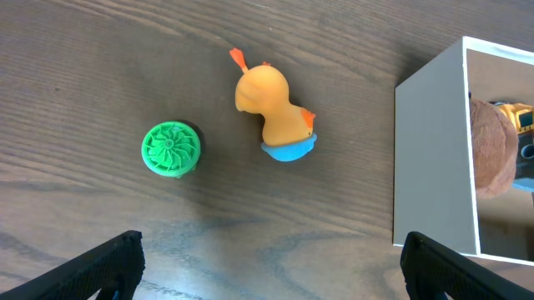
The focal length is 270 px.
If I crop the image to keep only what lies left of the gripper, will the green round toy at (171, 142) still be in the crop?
Yes

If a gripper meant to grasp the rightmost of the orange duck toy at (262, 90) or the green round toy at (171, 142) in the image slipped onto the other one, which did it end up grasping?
The green round toy

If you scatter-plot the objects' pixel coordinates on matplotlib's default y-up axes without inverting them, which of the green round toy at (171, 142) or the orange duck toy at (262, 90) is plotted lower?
The orange duck toy

